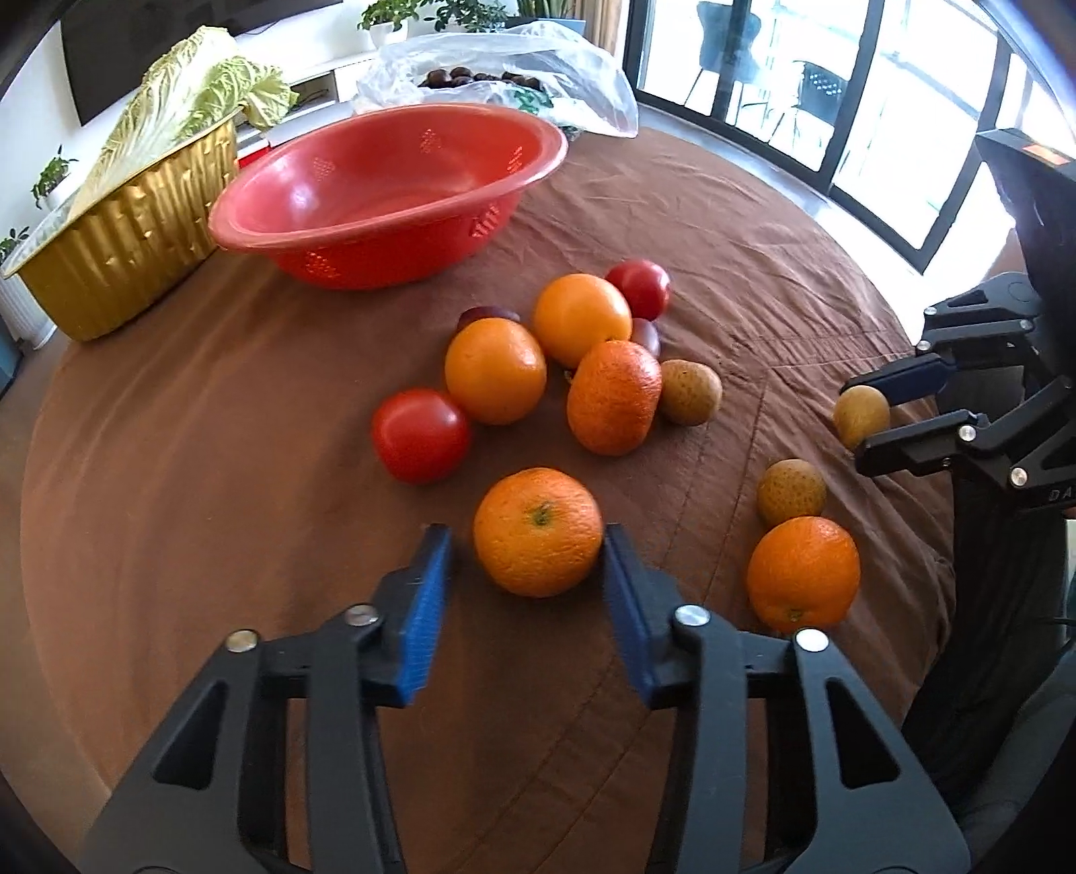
> Width across the tangerine at <495, 365>, please. In centimeters, please.
about 3.4 centimeters
